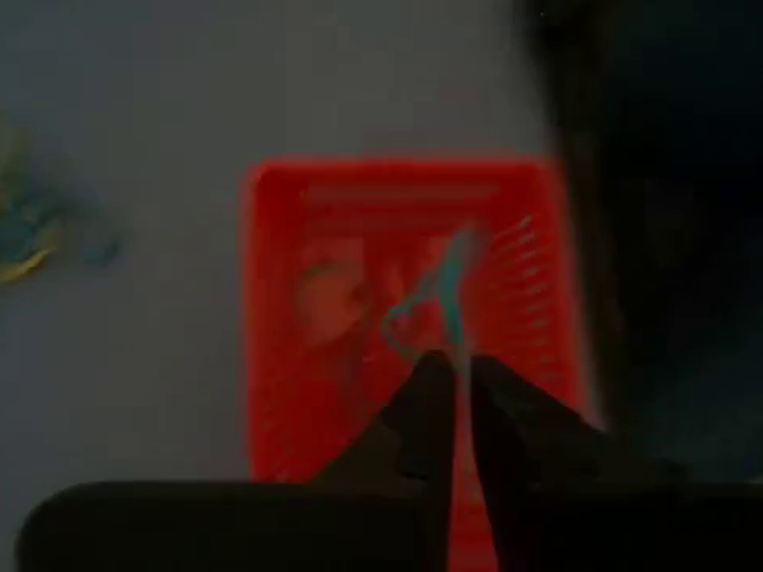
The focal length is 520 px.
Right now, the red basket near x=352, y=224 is 12.7 centimetres from the gripper tips.
